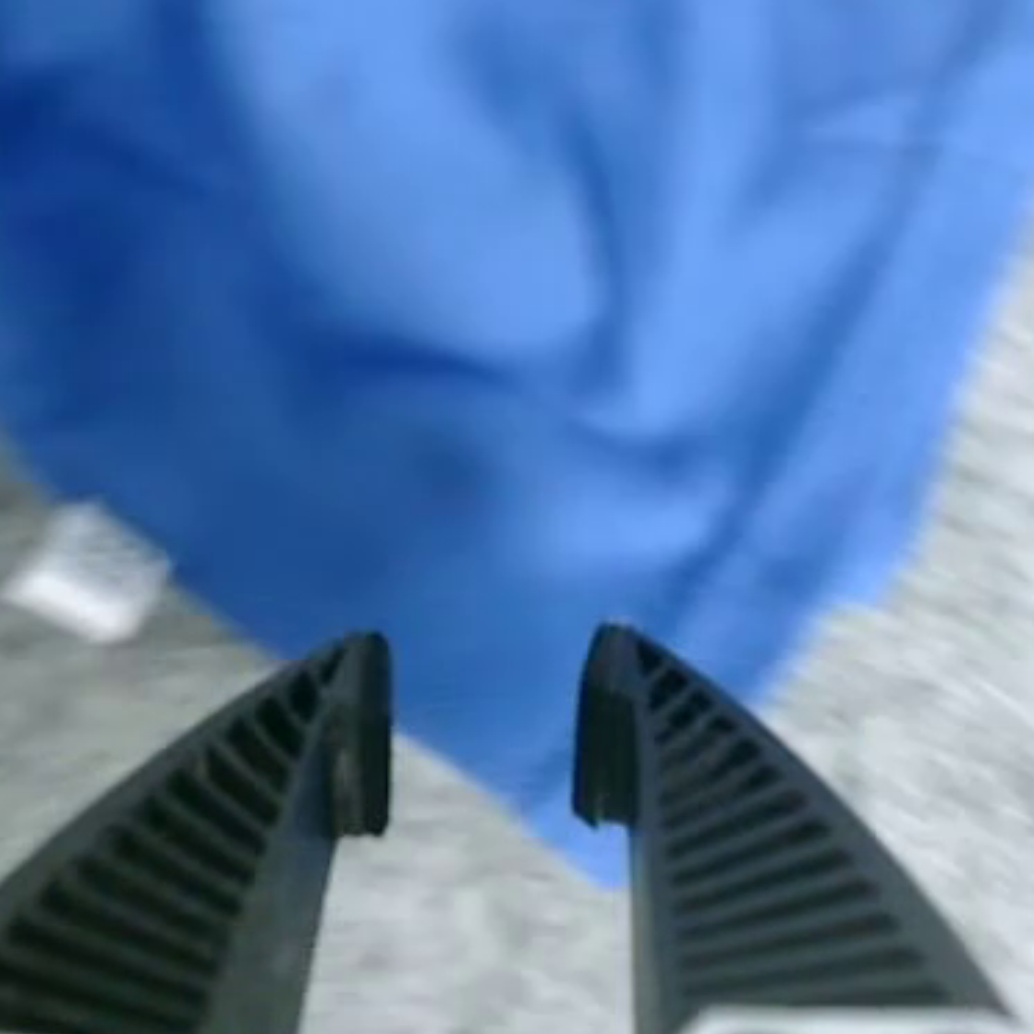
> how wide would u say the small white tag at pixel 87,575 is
1.8 centimeters.
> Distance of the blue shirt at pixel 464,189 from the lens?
17.4 centimeters.
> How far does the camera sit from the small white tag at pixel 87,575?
16.9 centimeters.
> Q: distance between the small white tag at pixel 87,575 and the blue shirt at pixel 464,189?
7.3 centimeters.
